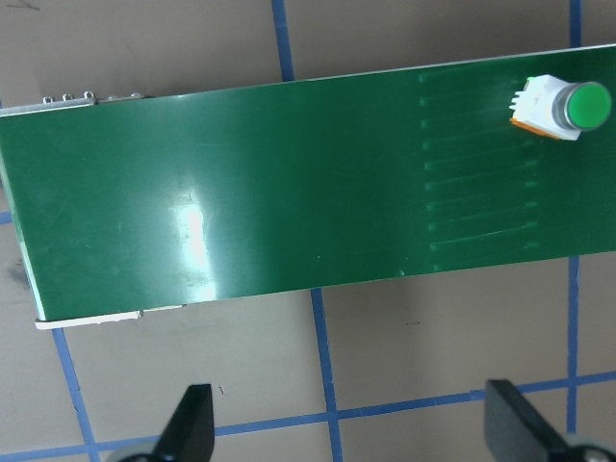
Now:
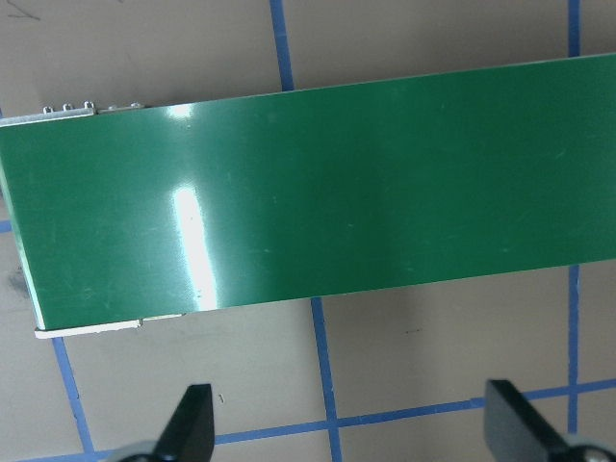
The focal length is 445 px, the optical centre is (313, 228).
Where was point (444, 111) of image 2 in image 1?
[445, 102]
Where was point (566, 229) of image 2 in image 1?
[566, 221]
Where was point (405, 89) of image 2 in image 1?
[406, 80]
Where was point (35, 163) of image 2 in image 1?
[35, 153]
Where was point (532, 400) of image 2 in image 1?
[532, 394]
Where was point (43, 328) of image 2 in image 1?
[44, 319]
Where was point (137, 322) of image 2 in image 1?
[137, 314]
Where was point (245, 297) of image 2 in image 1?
[246, 289]
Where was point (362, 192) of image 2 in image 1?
[363, 183]
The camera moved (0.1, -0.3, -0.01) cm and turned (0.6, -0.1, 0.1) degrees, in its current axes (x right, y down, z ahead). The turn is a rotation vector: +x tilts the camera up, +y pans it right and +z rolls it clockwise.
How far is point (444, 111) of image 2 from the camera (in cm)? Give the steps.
In image 1: (445, 102)
Lens distortion: small
Without the rotation = (445, 102) rotated by (-0.6, 0.1, -0.1) degrees = (445, 107)
Parallax in y = 107 - 111 = -4 px, too small to triangulate
Depth ≈ 31.6 cm
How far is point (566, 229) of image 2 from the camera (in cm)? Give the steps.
In image 1: (566, 221)
Lens distortion: small
Without the rotation = (566, 221) rotated by (-0.6, 0.1, -0.1) degrees = (567, 225)
Parallax in y = 225 - 229 = -4 px, too small to triangulate
Depth ≈ 33.7 cm
